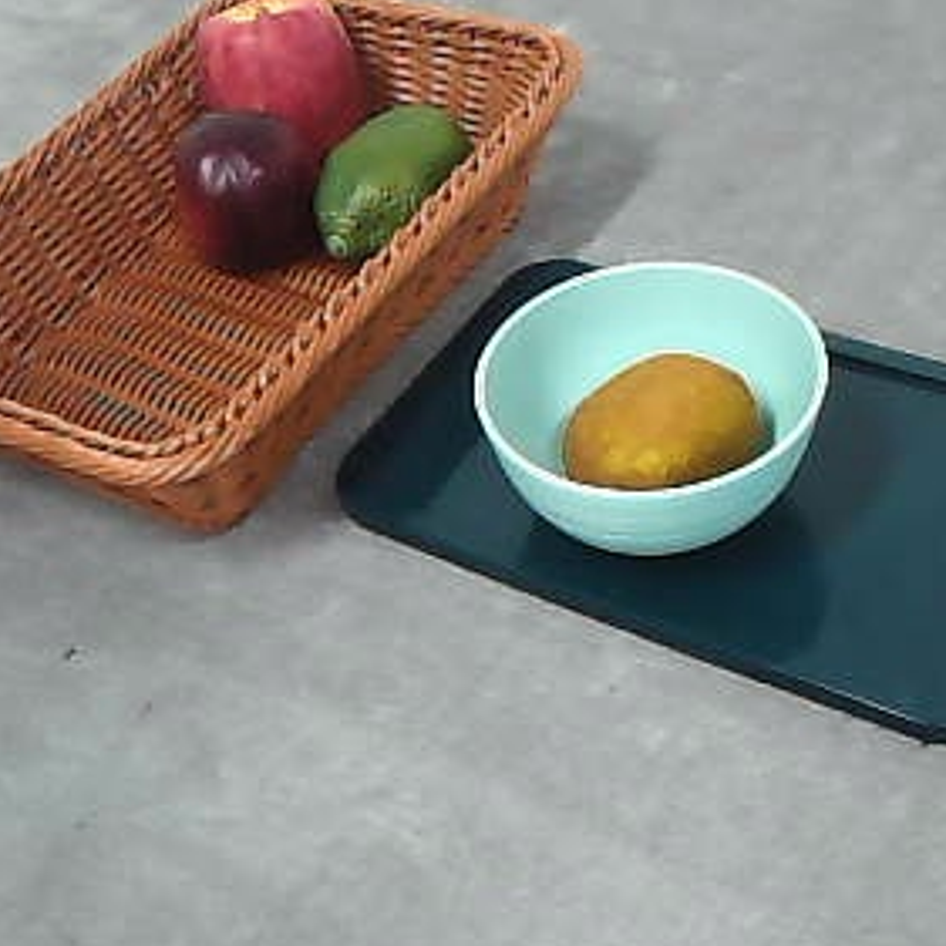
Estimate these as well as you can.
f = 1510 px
Prompt: What width must the gripper clear to close on the fruit at 664,422 (centimeters)? No need to be exact.
Response: 7 cm

Prompt: Distance of the fruit at 664,422 from the lens (centimeters)? No need to be exact.
Response: 52 cm

Prompt: Estimate how far from the lens the basket at 95,328 is. I need it in centimeters. No need to be exact.
Response: 65 cm

